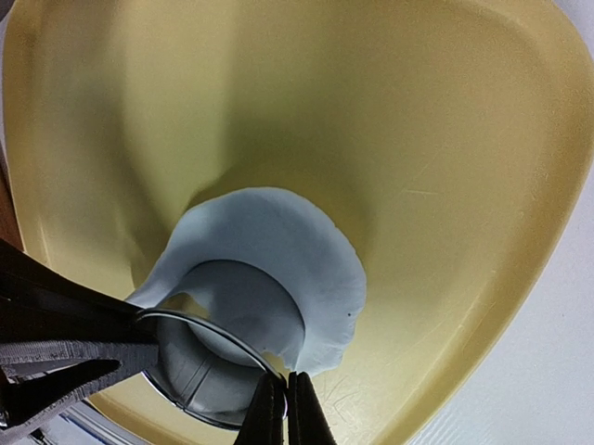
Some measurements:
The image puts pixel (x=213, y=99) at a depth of 8.5 cm.
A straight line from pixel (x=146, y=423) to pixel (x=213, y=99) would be 24.8 cm long.
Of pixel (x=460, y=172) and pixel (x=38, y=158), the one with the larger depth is pixel (x=38, y=158).
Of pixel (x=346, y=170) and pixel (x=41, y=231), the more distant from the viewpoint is pixel (x=41, y=231).
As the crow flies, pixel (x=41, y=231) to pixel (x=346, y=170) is 15.7 cm.
